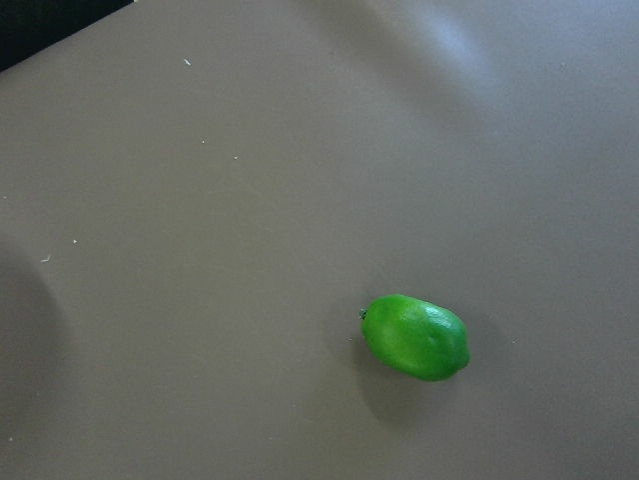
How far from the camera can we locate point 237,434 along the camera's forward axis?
1.014 feet

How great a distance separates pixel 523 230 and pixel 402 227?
91mm

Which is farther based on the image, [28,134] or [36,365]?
[28,134]

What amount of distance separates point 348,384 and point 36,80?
13.24 inches

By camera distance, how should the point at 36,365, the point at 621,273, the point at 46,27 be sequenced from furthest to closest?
the point at 46,27 → the point at 621,273 → the point at 36,365

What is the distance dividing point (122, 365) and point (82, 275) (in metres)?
0.071

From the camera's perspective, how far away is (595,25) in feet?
1.300

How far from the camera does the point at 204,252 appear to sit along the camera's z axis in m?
0.338

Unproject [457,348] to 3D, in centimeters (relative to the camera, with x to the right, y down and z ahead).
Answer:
(8.6, 6.6, 29.0)

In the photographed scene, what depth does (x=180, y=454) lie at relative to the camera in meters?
0.305

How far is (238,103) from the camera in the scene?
367 mm

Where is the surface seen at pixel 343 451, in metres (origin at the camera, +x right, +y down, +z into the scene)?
(0.016, 0.139, 0.309)

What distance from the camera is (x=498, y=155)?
364 mm

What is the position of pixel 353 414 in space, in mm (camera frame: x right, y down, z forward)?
(23, 116, 315)

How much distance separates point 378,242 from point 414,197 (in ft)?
0.149

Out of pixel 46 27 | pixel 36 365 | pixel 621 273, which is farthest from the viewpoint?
pixel 46 27

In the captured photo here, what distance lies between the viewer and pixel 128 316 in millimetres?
325

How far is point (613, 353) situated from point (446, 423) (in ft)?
0.432

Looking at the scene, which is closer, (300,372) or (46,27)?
(300,372)

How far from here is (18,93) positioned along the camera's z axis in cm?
36.3

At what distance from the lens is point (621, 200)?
358 millimetres

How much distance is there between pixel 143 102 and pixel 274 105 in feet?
0.336

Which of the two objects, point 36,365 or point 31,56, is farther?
point 31,56
